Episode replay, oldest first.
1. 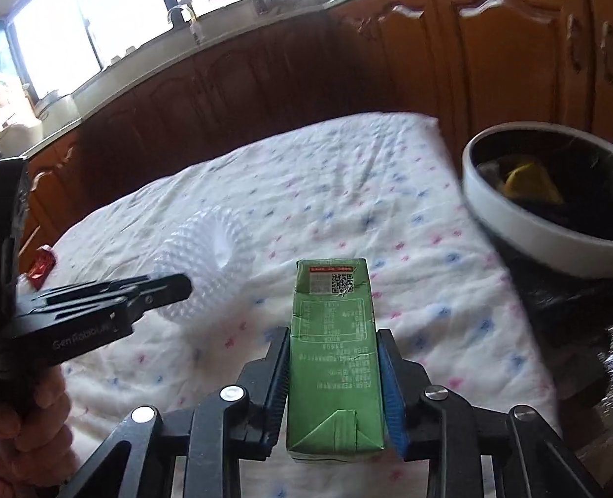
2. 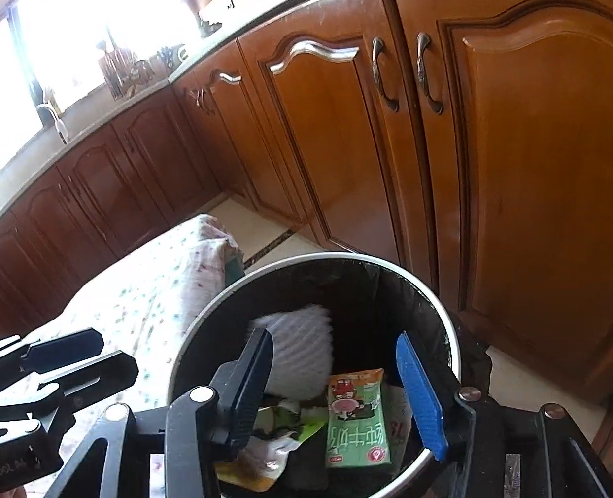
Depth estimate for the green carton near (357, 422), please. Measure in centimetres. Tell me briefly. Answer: The camera is 20.1 centimeters from the green carton near (357, 422).
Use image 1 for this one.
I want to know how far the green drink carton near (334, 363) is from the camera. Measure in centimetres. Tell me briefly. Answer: Depth: 10.3 centimeters.
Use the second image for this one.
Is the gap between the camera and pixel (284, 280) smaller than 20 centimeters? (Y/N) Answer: N.
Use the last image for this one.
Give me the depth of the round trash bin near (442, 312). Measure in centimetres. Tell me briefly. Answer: 17.0 centimeters from the camera.
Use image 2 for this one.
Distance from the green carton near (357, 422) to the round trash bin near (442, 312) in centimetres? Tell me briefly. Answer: About 10.7 centimeters apart.
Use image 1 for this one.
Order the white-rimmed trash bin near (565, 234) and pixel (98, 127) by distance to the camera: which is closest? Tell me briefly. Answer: The nearer one is the white-rimmed trash bin near (565, 234).
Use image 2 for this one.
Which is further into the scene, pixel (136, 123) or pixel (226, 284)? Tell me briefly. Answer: The farther one is pixel (136, 123).
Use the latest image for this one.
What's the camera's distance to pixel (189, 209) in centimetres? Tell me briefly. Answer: Approximately 157.7 centimeters.
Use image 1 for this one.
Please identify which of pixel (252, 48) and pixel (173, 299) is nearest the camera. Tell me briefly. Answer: Pixel (173, 299).
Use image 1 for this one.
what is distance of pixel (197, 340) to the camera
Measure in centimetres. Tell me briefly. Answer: The depth is 20.8 centimeters.
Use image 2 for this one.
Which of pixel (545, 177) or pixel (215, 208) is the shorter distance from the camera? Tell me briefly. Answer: That would be pixel (545, 177).
